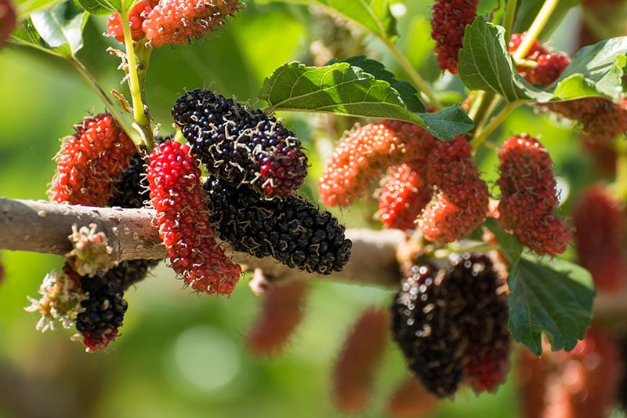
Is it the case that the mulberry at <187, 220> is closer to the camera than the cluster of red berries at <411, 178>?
yep
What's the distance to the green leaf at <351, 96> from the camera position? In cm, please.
20.4 centimetres
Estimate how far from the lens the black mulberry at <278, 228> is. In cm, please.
19.1 centimetres
